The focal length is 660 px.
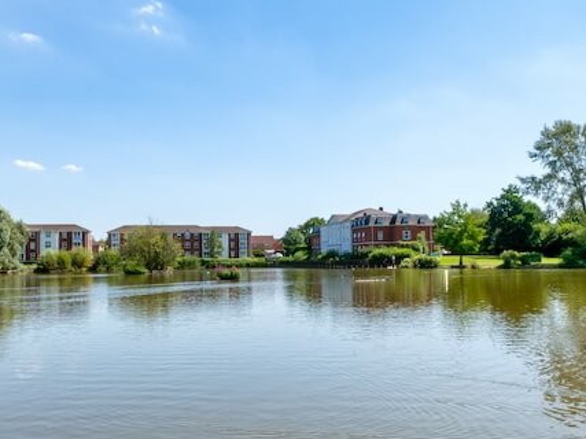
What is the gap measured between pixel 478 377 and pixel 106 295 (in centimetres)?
2895

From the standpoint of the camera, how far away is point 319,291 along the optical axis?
41178 millimetres

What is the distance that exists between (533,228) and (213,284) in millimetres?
44269

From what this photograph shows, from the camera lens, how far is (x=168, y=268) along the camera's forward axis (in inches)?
3003

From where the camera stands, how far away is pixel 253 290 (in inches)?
1707

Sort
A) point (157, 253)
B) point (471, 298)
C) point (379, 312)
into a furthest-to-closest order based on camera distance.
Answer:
point (157, 253) > point (471, 298) > point (379, 312)

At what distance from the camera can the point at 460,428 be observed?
33.2 ft

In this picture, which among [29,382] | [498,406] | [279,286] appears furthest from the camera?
[279,286]

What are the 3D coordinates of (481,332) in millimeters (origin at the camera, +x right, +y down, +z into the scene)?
(5543, 3290, 19877)

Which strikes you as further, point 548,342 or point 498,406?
point 548,342

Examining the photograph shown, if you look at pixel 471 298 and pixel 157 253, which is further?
pixel 157 253

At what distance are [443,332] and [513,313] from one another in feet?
19.6

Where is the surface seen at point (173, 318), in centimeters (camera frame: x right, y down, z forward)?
(-453, 372, 2549)

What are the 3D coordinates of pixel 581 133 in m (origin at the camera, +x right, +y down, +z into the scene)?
(32.49, -9.77, 74.17)

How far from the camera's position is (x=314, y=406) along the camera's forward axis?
11527 mm

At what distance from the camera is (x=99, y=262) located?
258 ft

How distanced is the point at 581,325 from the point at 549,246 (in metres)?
58.8

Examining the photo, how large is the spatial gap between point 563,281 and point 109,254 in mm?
52119

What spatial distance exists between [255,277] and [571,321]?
144 ft

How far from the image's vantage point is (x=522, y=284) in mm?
41142

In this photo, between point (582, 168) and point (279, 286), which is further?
point (582, 168)

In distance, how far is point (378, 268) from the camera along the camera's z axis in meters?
78.1

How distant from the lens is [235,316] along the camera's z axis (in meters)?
26.4
